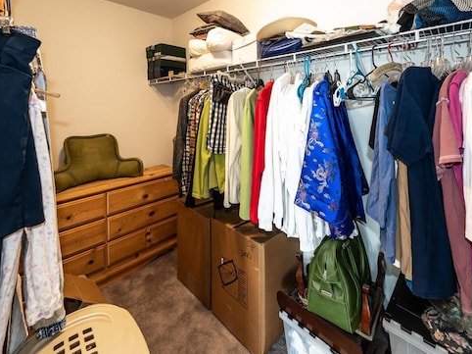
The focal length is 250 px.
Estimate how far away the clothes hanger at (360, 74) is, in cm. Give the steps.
Edge pixels: (354, 48), (374, 97)
Real size ≈ 27.4 cm
Apparent size = √((374 - 354)² + (97 - 48)²) = 53 px
Depth = focal length · real size / apparent size = 250 · 27.4 / 53 = 129.2 cm
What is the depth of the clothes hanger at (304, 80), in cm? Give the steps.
Edge pixels: (309, 56), (300, 101)
Real size ≈ 22.3 cm
Apparent size = √((309 - 300)² + (101 - 56)²) = 46 px
Depth = focal length · real size / apparent size = 250 · 22.3 / 46 = 121.2 cm
